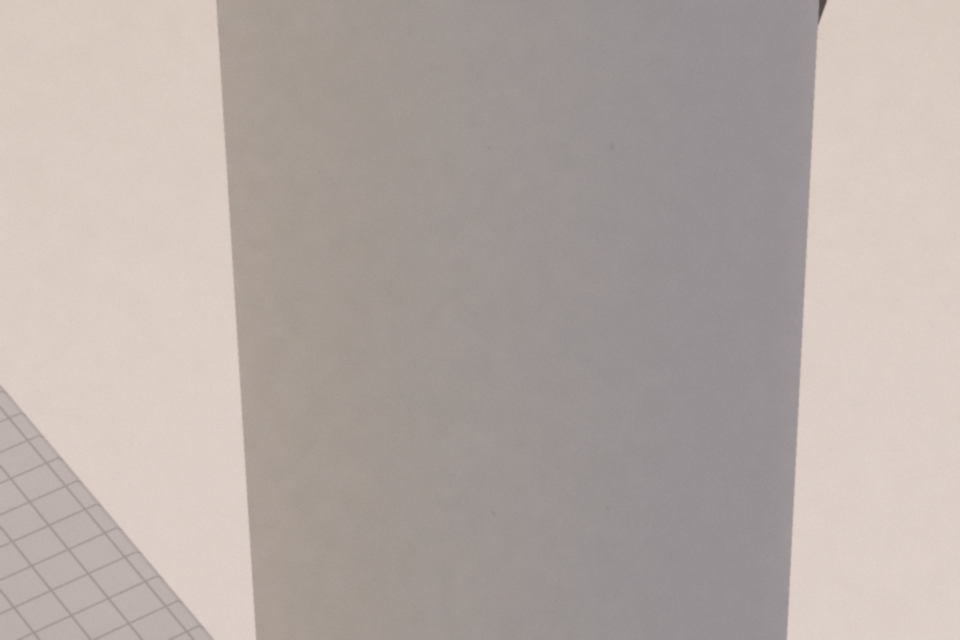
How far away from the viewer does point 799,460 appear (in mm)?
2429

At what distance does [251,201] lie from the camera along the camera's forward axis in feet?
1.448

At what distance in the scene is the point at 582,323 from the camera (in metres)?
0.427

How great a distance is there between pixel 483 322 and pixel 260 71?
1.67 inches

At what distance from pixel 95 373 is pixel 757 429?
2.080 meters

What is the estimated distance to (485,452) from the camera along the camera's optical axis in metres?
0.438

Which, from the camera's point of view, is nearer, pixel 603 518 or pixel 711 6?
pixel 711 6

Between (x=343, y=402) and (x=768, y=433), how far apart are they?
6.0 centimetres

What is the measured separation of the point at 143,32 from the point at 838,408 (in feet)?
2.378

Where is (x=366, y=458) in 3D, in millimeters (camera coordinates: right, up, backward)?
(-15, -18, -445)

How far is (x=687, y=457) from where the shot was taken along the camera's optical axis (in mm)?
446

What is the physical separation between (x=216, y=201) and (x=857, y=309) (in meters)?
0.513

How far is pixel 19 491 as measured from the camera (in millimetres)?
1040

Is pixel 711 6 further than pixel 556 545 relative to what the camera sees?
No

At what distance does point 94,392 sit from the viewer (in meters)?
2.494

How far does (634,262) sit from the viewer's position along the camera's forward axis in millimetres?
424

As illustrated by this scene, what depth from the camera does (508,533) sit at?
445 mm

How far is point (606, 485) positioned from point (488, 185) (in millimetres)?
50

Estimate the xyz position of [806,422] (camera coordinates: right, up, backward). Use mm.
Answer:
(238, -75, -2459)

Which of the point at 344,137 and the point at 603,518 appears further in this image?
the point at 603,518

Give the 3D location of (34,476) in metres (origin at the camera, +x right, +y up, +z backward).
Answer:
(-0.138, -0.049, -1.045)
